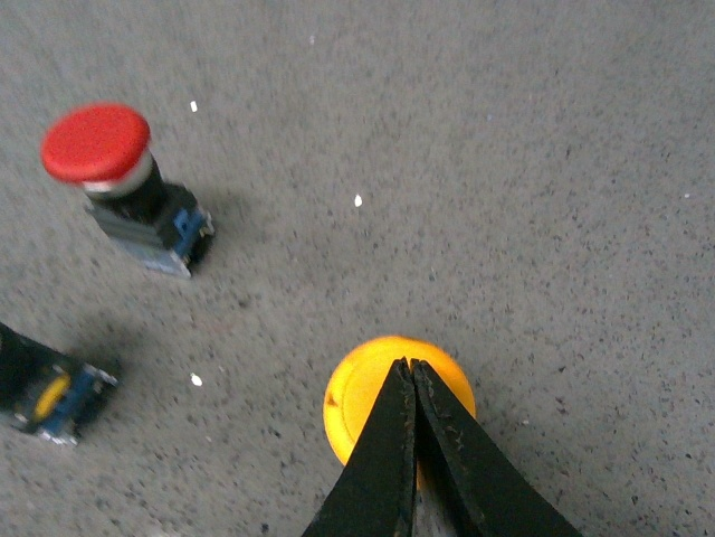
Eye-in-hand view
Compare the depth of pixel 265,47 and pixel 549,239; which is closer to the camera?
Pixel 549,239, by the look of it.

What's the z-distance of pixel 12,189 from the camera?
Its depth is about 23.7cm.

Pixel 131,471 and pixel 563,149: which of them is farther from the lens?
Looks like pixel 563,149.

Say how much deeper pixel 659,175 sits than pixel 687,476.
Around 7.2cm, I think.

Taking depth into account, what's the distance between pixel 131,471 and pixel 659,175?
I'd say 29.8cm.

